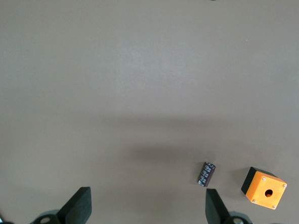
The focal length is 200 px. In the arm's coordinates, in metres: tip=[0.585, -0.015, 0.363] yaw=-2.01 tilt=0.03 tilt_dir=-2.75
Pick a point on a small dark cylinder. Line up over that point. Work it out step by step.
Small dark cylinder: at (207, 174)
Where the gripper would land: (154, 126)
Offset right in the image ≈ 0.137 m
Offset up in the image ≈ -0.130 m
Image right, in the arm's axes = (cos(yaw), sin(yaw)) = (cos(-2.01), sin(-2.01)) = (-0.425, -0.905)
Image up, in the arm's axes = (-sin(yaw), cos(yaw)) = (0.905, -0.425)
Move = offset right × image right + offset up × image up = 0.137 × (-0.425, -0.905) + (-0.130) × (0.905, -0.425) = (-0.176, -0.069) m
Goal = tip + move = (0.585, -0.015) + (-0.176, -0.069) = (0.409, -0.084) m
Length of the move = √((-0.176)² + (-0.069)²) = 0.189 m
Lined up before the move (within 0.02 m)? 0.189 ≥ 0.02, so no
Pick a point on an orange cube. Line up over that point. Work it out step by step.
Orange cube: at (264, 188)
Where the gripper would land: (154, 126)
Offset right in the image ≈ 0.276 m
Offset up in the image ≈ -0.158 m
Image right, in the arm's axes = (cos(yaw), sin(yaw)) = (cos(-2.01), sin(-2.01)) = (-0.425, -0.905)
Image up, in the arm's axes = (-sin(yaw), cos(yaw)) = (0.905, -0.425)
Move = offset right × image right + offset up × image up = 0.276 × (-0.425, -0.905) + (-0.158) × (0.905, -0.425) = (-0.260, -0.183) m
Goal = tip + move = (0.585, -0.015) + (-0.260, -0.183) = (0.325, -0.198) m
Length of the move = √((-0.260)² + (-0.183)²) = 0.318 m
Lined up before the move (within 0.02 m)? 0.318 ≥ 0.02, so no
